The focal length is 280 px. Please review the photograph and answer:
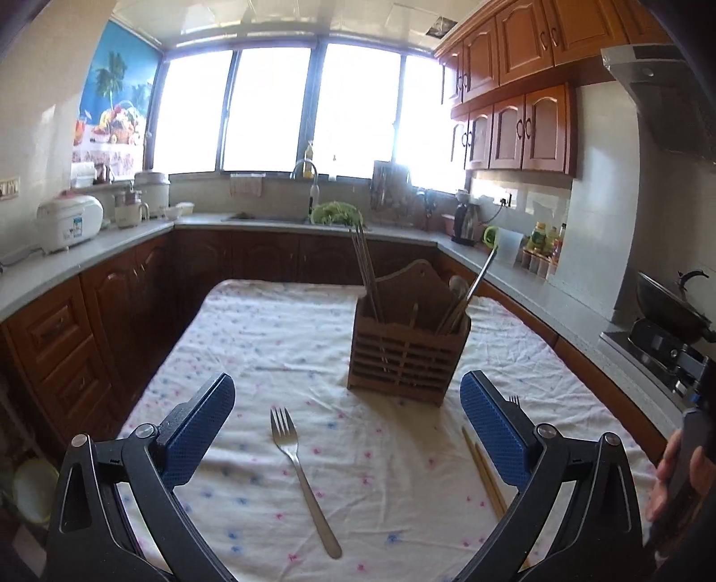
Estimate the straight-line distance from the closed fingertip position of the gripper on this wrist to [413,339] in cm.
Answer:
22.1

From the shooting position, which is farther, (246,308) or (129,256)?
(129,256)

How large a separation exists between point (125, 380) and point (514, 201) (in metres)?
2.302

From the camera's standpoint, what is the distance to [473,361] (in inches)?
18.53

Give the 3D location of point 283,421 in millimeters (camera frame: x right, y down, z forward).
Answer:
(-73, 152, 299)

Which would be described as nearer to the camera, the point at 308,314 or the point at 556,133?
the point at 308,314

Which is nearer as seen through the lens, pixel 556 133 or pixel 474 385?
pixel 474 385

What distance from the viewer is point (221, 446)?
0.833 ft

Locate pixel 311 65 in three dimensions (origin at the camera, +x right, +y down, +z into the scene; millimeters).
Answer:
(-253, -1749, 1566)

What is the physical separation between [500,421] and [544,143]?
1.313 metres

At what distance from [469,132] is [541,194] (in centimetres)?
62.7

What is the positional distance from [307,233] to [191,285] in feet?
2.331

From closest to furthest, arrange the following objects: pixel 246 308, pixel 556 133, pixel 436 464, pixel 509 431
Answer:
pixel 509 431
pixel 436 464
pixel 246 308
pixel 556 133

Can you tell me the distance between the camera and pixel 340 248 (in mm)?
1377

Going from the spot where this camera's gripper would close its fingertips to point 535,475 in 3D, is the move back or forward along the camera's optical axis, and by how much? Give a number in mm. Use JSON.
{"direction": "back", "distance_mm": 86}

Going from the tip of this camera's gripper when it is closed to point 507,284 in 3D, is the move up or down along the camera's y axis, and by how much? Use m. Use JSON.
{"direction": "up", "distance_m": 0.066}

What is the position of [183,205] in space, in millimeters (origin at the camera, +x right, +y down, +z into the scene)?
(-1004, -550, 1452)

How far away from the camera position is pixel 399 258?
1416 mm

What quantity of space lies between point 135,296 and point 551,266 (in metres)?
1.800

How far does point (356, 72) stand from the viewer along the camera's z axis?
162.8cm

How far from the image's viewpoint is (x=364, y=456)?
0.272 metres

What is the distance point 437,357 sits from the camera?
1.099ft

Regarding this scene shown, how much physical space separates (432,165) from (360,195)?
692mm

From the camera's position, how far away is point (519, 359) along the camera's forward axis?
48.0 cm

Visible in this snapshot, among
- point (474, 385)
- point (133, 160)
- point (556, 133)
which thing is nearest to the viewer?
point (474, 385)

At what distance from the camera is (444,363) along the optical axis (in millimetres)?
337

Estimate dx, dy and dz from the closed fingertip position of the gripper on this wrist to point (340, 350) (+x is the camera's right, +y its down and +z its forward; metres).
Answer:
(-0.007, 0.062, 0.341)
